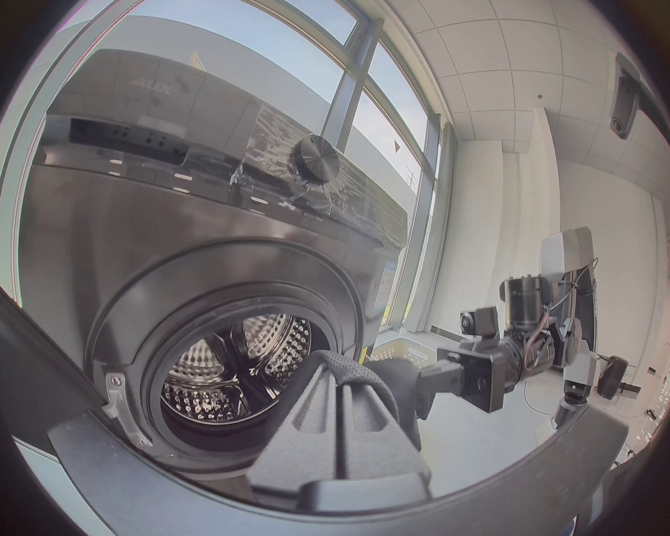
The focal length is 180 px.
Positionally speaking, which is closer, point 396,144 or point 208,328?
point 208,328

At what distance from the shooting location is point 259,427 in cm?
28.8

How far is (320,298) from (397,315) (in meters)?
2.070

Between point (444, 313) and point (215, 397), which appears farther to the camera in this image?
point (444, 313)

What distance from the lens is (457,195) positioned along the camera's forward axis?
2.122m

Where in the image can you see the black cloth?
(363,374)

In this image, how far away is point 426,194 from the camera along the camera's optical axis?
79.65 inches

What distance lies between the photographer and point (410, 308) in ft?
7.033

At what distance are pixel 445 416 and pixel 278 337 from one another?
1.000 m

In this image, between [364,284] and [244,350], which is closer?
[364,284]

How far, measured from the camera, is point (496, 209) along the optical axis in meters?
1.799

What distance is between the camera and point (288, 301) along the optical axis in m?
0.225

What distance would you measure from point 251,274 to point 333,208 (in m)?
0.126

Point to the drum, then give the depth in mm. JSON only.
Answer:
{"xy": [224, 376], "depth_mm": 465}

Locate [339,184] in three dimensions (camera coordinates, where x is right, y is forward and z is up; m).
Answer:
(0.006, 0.228, 0.110)

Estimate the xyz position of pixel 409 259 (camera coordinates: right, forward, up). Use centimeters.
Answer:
(87.9, 203.9, 9.4)

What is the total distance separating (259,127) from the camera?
0.464 feet

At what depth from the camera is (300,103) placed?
0.807m

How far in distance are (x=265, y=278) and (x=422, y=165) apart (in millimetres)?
2357
